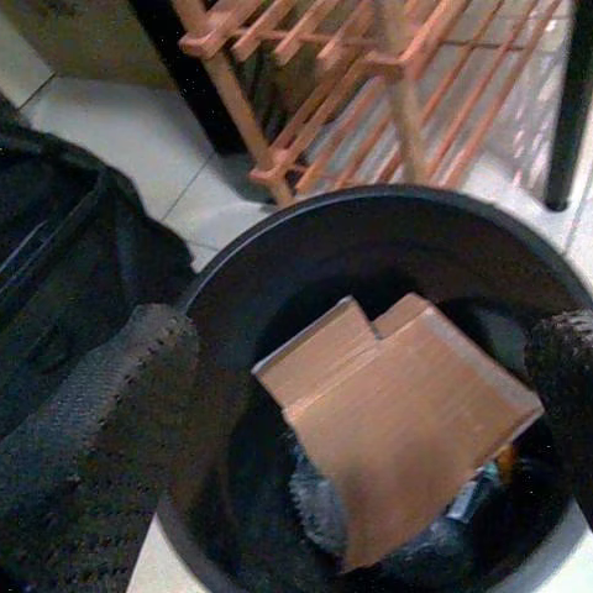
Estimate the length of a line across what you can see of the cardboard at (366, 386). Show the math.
Real size ≈ 15.7 cm
Endpoints: (316, 321), (452, 498)
Apparent size = √((452 − 316)² + (498 − 321)²) = 223 px
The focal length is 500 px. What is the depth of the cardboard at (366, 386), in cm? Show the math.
Depth = focal length × real size / apparent size = 500 × 15.7 / 223 = 35.2 cm
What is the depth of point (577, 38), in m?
0.399
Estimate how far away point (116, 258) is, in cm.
46.7
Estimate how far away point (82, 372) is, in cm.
7.3
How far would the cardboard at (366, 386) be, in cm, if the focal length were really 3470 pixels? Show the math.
Depth = focal length × real size / apparent size = 3470 × 15.7 / 223 = 244.3 cm
